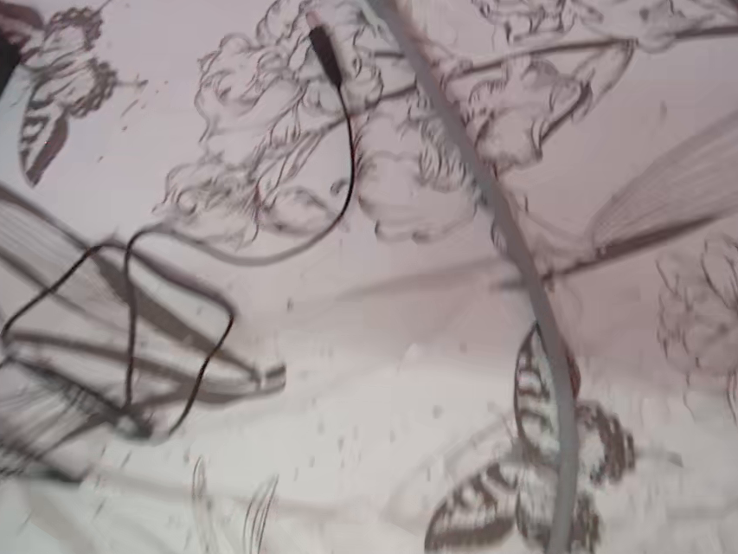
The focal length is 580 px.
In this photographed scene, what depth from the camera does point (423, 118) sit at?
0.25m

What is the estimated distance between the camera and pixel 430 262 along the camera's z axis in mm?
232

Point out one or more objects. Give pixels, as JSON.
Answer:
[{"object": "grey cable", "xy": [539, 305]}]

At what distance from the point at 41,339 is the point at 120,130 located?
0.09 m

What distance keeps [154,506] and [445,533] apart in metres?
0.11

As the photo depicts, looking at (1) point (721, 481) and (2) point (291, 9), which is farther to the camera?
(2) point (291, 9)

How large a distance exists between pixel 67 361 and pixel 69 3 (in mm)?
162

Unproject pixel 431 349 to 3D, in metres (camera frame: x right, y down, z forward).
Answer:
(0.023, 0.026, 0.223)

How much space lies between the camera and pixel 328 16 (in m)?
0.26

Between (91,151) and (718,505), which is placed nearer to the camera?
(718,505)

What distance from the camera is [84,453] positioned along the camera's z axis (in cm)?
22.6

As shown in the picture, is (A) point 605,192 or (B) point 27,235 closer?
(A) point 605,192

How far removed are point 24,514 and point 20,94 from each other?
0.18 meters

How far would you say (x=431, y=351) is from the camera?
0.22 m

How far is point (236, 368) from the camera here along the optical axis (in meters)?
0.23

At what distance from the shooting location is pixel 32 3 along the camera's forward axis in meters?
0.28

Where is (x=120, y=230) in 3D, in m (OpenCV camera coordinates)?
(-0.107, -0.018, 0.249)

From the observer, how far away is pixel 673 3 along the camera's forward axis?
0.815 ft
